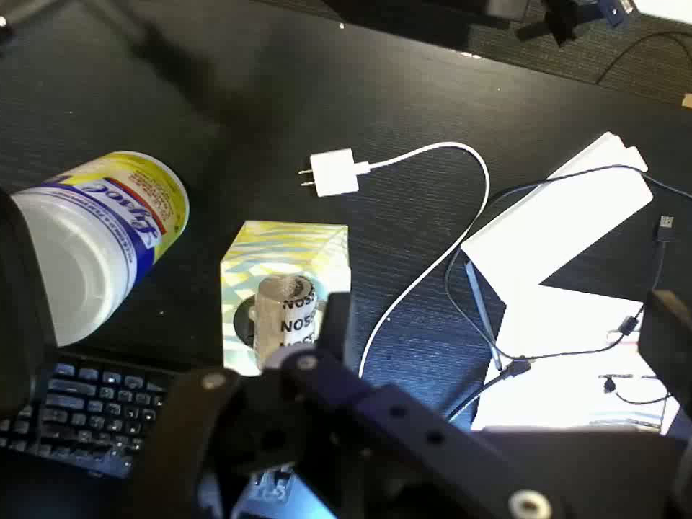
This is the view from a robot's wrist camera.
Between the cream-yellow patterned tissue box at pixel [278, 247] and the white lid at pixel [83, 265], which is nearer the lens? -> white lid
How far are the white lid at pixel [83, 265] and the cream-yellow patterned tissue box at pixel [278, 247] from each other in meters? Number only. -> 0.168
